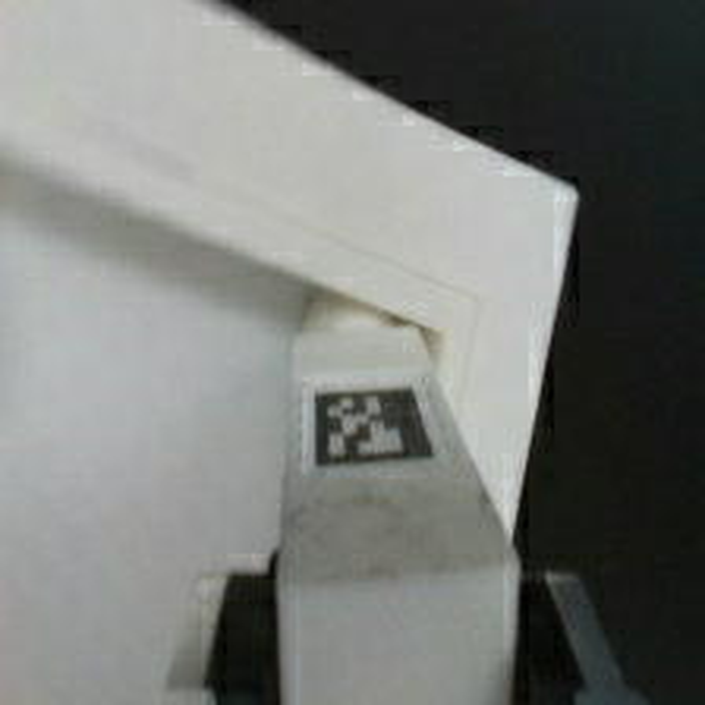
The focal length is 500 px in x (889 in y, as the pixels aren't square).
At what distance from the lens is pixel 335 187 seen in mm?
118

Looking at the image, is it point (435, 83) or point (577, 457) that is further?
point (577, 457)

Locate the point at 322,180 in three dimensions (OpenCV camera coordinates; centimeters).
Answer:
(-0.8, -2.2, 11.7)

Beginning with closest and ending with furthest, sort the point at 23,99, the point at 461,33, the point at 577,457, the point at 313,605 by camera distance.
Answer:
the point at 313,605 → the point at 23,99 → the point at 461,33 → the point at 577,457

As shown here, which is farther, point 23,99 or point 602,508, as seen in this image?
point 602,508

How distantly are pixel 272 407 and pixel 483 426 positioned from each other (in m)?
0.06

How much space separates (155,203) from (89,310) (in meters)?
0.04

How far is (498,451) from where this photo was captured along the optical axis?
0.14 m

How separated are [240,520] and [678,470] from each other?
0.491 ft

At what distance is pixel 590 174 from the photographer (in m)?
0.15

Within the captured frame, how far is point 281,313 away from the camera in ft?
0.48

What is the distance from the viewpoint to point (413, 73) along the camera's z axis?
14.1 centimetres

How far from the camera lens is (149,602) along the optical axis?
0.16 m

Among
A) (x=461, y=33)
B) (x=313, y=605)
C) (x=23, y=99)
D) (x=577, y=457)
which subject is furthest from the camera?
(x=577, y=457)

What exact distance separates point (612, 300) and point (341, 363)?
0.10m

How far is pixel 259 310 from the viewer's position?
0.478 ft

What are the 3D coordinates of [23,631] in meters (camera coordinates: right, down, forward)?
(-0.103, 0.050, 0.154)

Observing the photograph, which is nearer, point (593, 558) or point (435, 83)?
point (435, 83)

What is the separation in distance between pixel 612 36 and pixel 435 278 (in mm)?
71

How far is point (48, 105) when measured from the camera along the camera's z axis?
0.359ft

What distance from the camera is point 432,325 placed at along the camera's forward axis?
12.5cm

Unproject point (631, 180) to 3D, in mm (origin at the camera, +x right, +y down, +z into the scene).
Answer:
(84, -29, 153)

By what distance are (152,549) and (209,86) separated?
0.09 m
